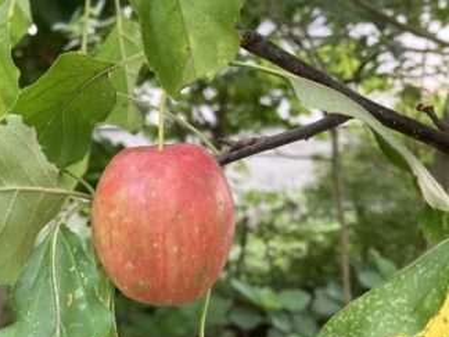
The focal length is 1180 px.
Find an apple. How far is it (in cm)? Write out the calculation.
Position in the image: (162, 222)
Edge pixels: (162, 305), (165, 146)
Apparent size = √((165 − 162)² + (305 − 146)²) = 159 px
Actual size ≈ 6.6 cm
Depth = focal length × actual size ÷ apparent size = 1180 × 6.6 ÷ 159 = 49.0 cm
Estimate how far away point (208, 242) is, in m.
0.49
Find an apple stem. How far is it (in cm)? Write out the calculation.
Position in the image: (162, 117)
Edge pixels: (161, 150), (162, 90)
Apparent size = √((162 − 161)² + (150 − 90)²) = 60 px
Actual size ≈ 2.6 cm
Depth = focal length × actual size ÷ apparent size = 1180 × 2.6 ÷ 60 = 51.1 cm
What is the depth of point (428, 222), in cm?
51.8
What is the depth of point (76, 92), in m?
0.53
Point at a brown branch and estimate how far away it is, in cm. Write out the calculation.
Position in the image: (283, 137)
Edge pixels: (216, 160), (349, 117)
Apparent size = √((349 − 216)² + (160 − 117)²) = 140 px
Actual size ≈ 6.3 cm
Depth = focal length × actual size ÷ apparent size = 1180 × 6.3 ÷ 140 = 53.1 cm
